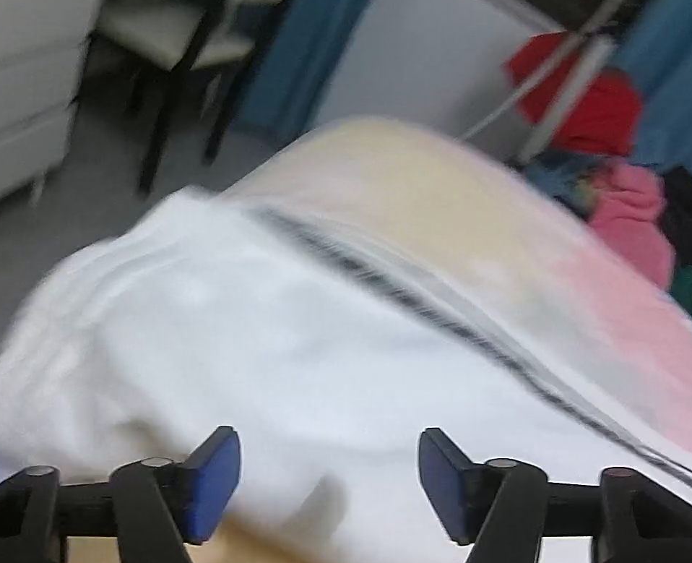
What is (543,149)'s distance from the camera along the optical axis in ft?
4.79

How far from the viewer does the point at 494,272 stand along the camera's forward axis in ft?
1.70

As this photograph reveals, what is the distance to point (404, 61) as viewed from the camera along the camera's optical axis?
1759 mm

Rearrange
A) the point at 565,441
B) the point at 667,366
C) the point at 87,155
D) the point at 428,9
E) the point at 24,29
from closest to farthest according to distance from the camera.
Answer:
the point at 565,441 < the point at 667,366 < the point at 24,29 < the point at 87,155 < the point at 428,9

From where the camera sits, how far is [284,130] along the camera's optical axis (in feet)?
5.92

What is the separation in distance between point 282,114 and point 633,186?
1167 mm

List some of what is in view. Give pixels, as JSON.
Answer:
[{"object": "chair", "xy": [211, 24]}]

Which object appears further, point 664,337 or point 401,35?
point 401,35

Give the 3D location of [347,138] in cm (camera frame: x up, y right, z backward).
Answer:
(14.5, 0.2, -53.6)

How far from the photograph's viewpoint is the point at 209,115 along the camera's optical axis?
165.5 centimetres

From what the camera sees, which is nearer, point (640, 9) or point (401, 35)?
point (640, 9)

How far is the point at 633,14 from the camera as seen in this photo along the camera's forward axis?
1.38 m

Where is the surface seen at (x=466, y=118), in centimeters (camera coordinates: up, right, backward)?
(56.4, 41.4, -177.7)

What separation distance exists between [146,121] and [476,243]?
4.142 ft

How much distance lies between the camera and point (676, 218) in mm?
1425

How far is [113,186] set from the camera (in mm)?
1250

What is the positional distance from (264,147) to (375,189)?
132.1 centimetres

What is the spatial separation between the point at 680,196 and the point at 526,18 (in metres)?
0.76
